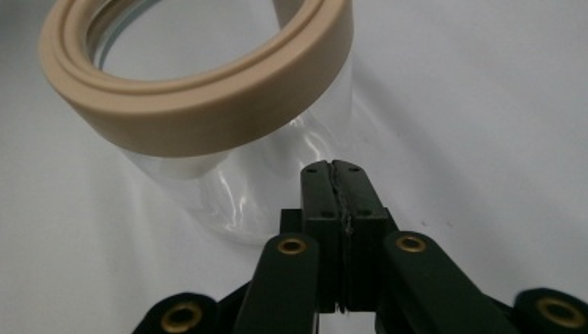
Estimate the true distance between point column 397, row 217 and point column 326, row 228. Answer in a sentence. The estimated distance from point column 326, row 228 to point column 397, row 217 is 0.081 m.
Work out how far point column 253, row 330 is from the camera's viewpoint. Answer in a sentence. The depth of point column 253, row 330 is 0.050 m.
What depth would a depth sensor at the camera report for point column 397, row 217? Answer in a sentence. From the lens, point column 397, row 217 is about 0.148 m away.
From the camera, how far is point column 572, row 209? Answer in a sentence. From the look of it, point column 572, row 209 is 0.139 m from the camera.
How far is point column 552, row 73 away from point column 253, row 330? Answer in a sentence. Measured point to point, point column 552, row 73 and point column 253, row 330 are 0.196 m apart.
What's the depth to point column 474, row 27? Answer in a sentence. Relative to the camera, point column 474, row 27 sits at a depth of 0.192 m.
As seen in the photo, which lies farther from the camera: point column 372, row 246 or point column 552, row 73? Answer in a sentence. Of point column 372, row 246 and point column 552, row 73, the more distant from the viewpoint is point column 552, row 73.
